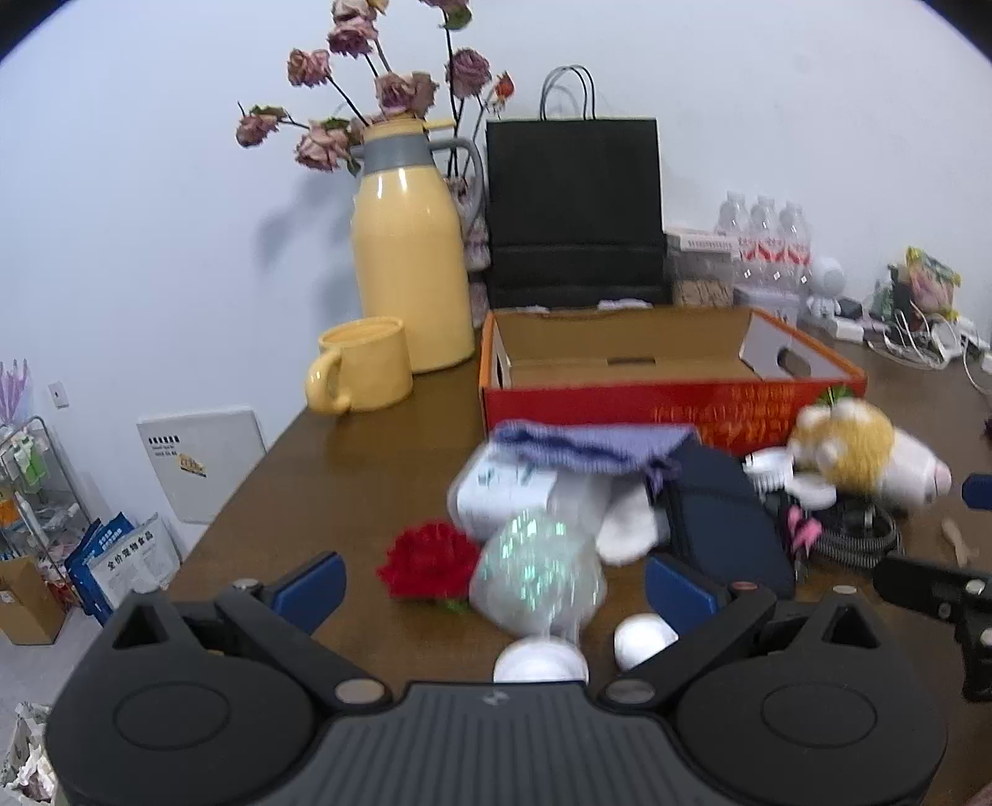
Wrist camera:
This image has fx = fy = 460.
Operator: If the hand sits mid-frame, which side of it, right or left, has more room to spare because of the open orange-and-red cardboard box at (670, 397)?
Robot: left
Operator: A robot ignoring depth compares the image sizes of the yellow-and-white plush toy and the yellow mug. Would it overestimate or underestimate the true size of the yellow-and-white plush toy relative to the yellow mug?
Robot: overestimate
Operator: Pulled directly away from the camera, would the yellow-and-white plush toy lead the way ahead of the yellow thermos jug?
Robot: no
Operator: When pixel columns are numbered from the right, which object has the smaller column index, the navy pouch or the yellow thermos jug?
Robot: the navy pouch
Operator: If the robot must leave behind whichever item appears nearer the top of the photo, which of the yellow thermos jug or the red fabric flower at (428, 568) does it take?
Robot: the red fabric flower
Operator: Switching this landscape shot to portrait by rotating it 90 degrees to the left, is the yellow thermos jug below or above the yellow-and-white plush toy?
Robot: below
